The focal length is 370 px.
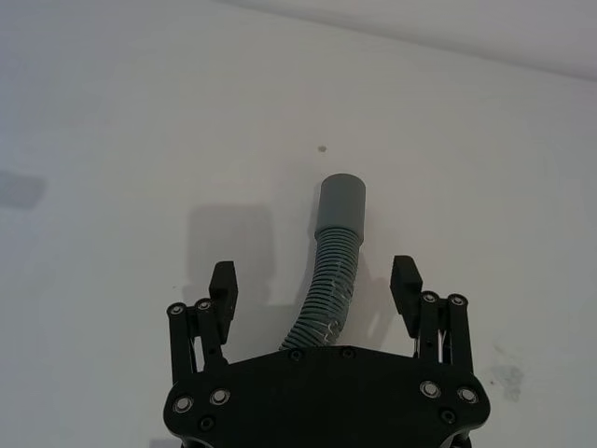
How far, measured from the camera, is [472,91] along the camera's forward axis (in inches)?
11.49

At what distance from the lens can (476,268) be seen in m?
0.222

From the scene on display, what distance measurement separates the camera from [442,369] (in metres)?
0.110

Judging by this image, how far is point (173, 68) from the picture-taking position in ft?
0.936

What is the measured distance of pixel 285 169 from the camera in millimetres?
243

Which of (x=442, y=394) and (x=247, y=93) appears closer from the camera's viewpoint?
(x=442, y=394)

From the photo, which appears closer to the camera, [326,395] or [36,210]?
[326,395]

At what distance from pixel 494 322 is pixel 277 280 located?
0.125 metres

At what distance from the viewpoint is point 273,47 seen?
30.3cm

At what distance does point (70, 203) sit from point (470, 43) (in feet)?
1.071

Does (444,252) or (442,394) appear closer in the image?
(442,394)

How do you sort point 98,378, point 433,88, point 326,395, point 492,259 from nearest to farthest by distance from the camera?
point 326,395 → point 98,378 → point 492,259 → point 433,88

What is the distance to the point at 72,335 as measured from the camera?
18.9 cm

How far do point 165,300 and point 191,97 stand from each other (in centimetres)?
15.3

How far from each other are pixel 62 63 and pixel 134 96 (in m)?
0.074

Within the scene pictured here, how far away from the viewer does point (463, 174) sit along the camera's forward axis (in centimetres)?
25.5

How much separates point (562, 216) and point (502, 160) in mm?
55

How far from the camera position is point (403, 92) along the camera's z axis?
28.4cm

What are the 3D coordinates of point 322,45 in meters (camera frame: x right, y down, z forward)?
(0.018, -0.150, 0.306)

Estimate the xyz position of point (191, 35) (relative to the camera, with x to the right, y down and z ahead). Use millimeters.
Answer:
(-91, -158, 306)

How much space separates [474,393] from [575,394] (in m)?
0.133

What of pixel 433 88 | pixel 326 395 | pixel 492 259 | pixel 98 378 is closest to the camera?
pixel 326 395

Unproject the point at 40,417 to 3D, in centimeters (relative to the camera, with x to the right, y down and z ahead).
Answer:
(-12.4, 9.2, 17.3)
